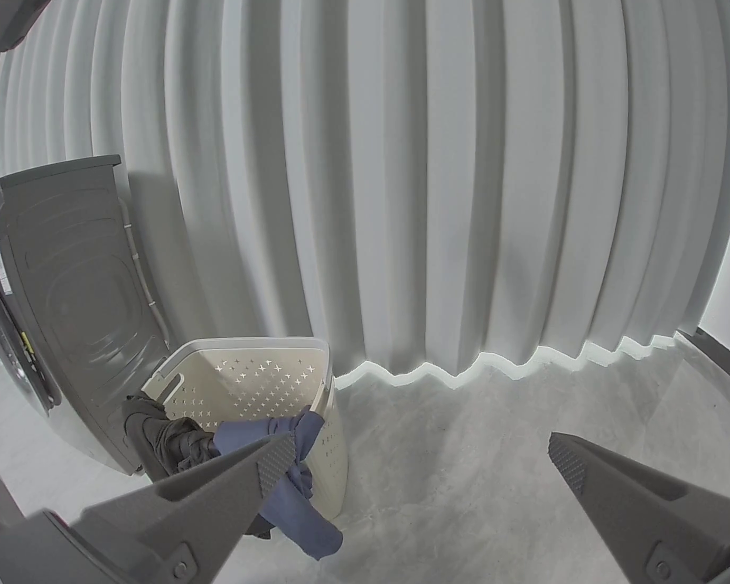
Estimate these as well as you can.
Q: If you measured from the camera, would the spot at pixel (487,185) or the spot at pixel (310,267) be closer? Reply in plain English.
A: Of the spot at pixel (487,185) and the spot at pixel (310,267), the shallower in depth is the spot at pixel (487,185).
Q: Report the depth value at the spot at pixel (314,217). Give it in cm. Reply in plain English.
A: The distance from the camera to the spot at pixel (314,217) is 73.1 cm.
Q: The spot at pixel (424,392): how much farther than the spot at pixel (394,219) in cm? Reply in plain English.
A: Relative to the spot at pixel (394,219), the spot at pixel (424,392) is further back by 13.4 cm.
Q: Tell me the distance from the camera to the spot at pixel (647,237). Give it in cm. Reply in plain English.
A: The range from the camera to the spot at pixel (647,237) is 61.4 cm.
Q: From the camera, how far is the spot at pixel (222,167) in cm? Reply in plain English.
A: Along the camera's viewing axis, the spot at pixel (222,167) is 78.2 cm out.
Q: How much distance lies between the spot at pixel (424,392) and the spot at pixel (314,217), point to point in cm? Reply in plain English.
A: A straight line from the spot at pixel (424,392) to the spot at pixel (314,217) would be 63.4 cm long.
